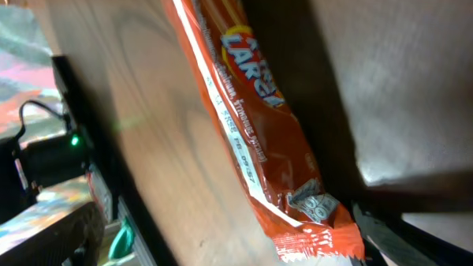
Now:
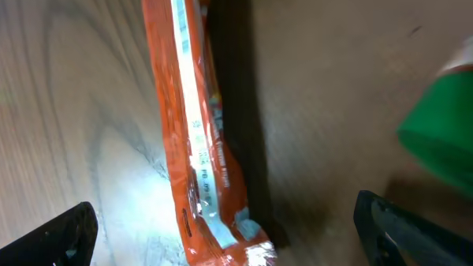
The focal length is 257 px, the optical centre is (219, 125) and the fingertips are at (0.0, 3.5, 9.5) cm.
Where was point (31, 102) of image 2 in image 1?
[139, 114]
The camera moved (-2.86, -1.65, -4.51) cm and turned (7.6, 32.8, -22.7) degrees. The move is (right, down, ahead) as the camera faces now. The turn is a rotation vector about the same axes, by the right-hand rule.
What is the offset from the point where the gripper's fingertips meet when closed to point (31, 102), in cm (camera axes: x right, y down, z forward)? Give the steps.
Match in image 1: (139, 114)
Lens distortion: small
With the camera's turn undone = (139, 114) rotated by (-7.6, -32.8, 22.7) degrees = (-71, 69)
Shift in x = -71 - 31 = -102 px
Pixels from centre = -71 - 219 = -290 px
Depth = (focal length * move right - pixels from centre * move ahead) / shift = (257 * (-2.86) - (-290) * (-4.51)) / (-102) = (-735.02 - 1307.9) / (-102) = -2042.92 / (-102) = 20.0 cm
Right of the camera ~ -14.8 cm
Down from the camera ~ -1.8 cm
Offset = (right, down, depth) - fingertips = (-14.8, -1.8, 20.0) - (0.0, 3.5, 9.5) = (-14.8, -5.3, 10.5) cm
Would the fingertips close on that exact spot? no
